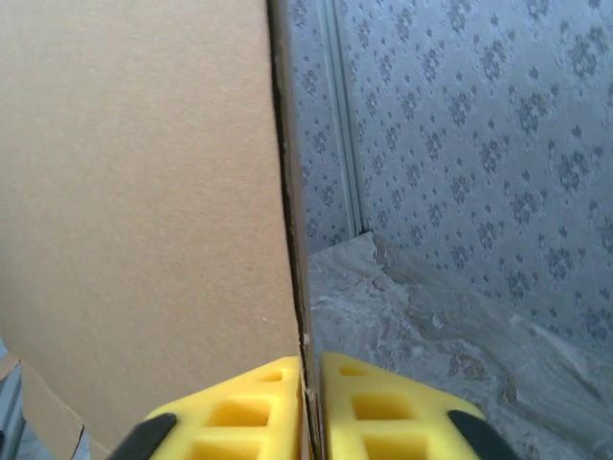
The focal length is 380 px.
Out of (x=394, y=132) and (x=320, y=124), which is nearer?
(x=394, y=132)

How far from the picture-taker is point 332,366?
82mm

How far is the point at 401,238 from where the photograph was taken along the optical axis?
821mm

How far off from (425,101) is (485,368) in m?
0.422

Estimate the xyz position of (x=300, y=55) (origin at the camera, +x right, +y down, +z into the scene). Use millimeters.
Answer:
(-15, -359, 762)

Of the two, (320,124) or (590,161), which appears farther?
(320,124)

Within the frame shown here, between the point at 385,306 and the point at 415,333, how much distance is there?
0.270 feet

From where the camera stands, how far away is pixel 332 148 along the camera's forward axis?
33.92 inches

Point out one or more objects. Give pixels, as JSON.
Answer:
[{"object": "paper box", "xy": [144, 192]}]

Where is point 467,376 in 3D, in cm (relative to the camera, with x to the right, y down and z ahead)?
(20.7, 18.9, 48.1)

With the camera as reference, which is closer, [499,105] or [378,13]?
[499,105]

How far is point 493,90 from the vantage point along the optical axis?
505 millimetres

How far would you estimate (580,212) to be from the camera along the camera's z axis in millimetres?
452

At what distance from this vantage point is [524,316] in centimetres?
55.7

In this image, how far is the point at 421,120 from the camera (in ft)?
2.120

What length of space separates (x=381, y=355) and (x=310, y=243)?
415 millimetres

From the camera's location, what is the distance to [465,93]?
0.547 m

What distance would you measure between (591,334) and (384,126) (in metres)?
0.484
